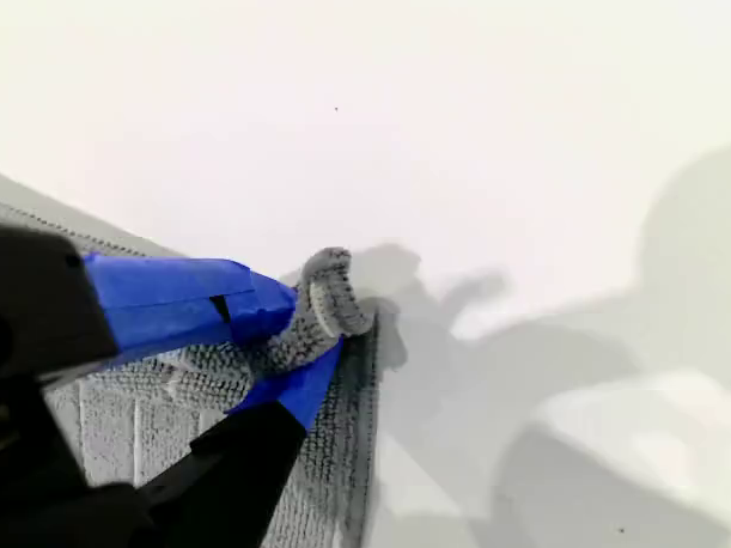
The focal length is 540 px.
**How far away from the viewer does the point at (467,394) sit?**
0.132 m.

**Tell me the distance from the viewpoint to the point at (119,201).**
Approximately 0.157 m.

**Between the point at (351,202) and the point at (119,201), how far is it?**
About 0.072 m, straight-line.

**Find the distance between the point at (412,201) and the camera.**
Looks like 0.124 m.

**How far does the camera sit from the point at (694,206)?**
I'd estimate 0.103 m.

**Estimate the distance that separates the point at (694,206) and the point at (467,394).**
About 0.064 m.

